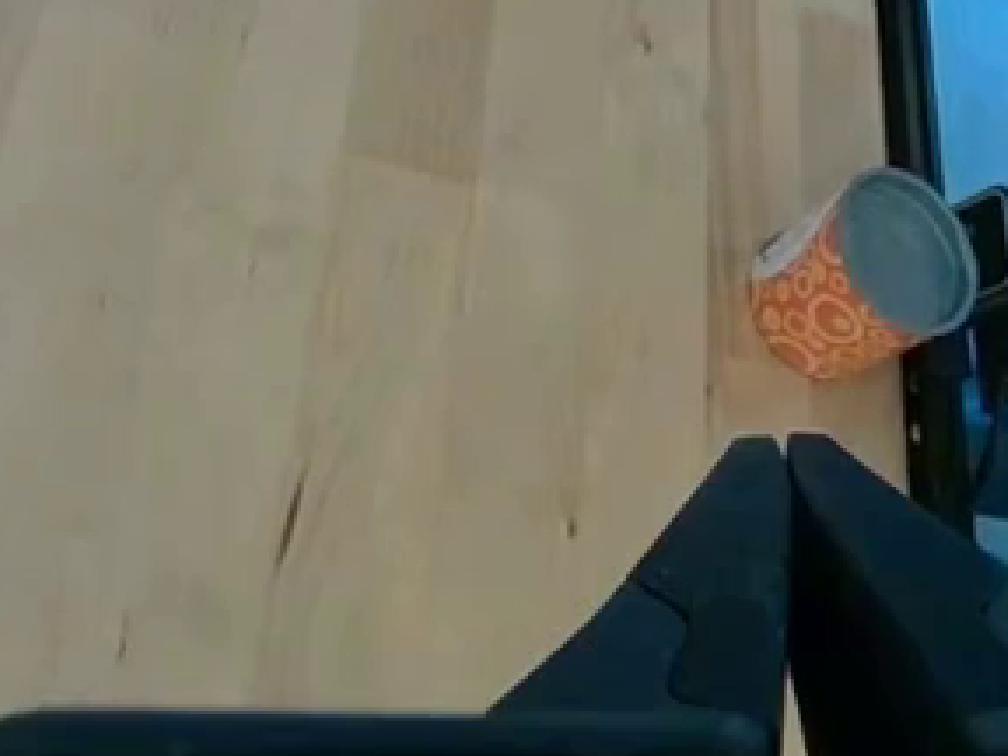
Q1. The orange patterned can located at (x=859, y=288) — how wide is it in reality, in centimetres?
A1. 6.0 cm.

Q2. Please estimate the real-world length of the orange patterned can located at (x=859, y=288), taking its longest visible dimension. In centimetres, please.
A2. 8.6 cm.

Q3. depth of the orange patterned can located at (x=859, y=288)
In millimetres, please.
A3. 396 mm.

